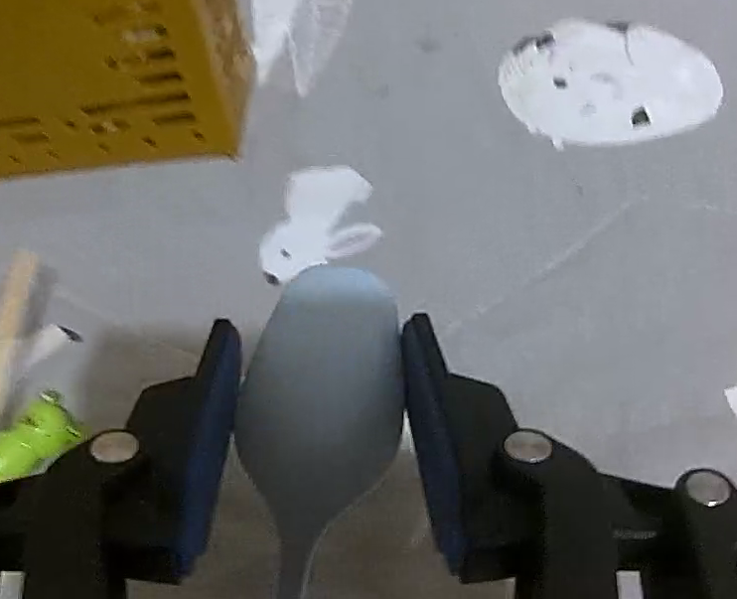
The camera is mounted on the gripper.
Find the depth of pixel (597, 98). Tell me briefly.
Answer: Seen from the camera, pixel (597, 98) lies at a depth of 24.8 centimetres.
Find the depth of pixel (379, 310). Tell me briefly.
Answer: Seen from the camera, pixel (379, 310) lies at a depth of 12.2 centimetres.
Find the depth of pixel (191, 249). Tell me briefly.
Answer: Seen from the camera, pixel (191, 249) lies at a depth of 22.4 centimetres.
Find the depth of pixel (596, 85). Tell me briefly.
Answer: Seen from the camera, pixel (596, 85) lies at a depth of 25.2 centimetres.
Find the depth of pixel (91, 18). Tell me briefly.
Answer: Seen from the camera, pixel (91, 18) lies at a depth of 19.6 centimetres.
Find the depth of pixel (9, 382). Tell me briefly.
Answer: Seen from the camera, pixel (9, 382) lies at a depth of 19.4 centimetres.
